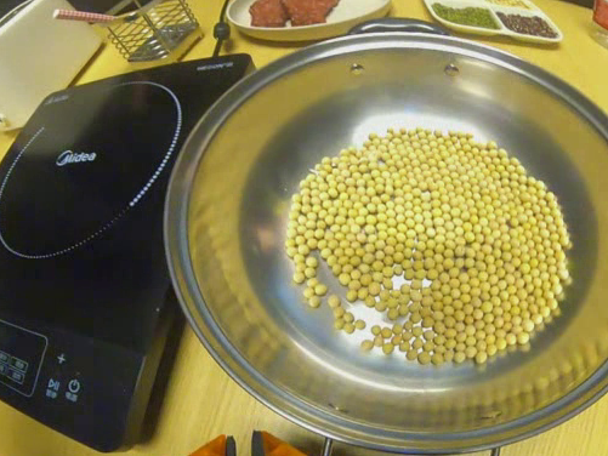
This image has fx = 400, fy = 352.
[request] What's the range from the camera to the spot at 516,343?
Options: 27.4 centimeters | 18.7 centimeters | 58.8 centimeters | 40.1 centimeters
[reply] 18.7 centimeters
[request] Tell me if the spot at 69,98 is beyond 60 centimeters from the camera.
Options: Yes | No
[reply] No
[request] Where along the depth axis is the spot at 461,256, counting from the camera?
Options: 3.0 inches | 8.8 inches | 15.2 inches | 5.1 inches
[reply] 8.8 inches
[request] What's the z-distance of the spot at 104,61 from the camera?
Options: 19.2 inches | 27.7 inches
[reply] 19.2 inches
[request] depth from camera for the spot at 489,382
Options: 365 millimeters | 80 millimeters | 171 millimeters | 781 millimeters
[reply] 171 millimeters
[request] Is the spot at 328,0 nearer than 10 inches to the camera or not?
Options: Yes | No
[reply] No
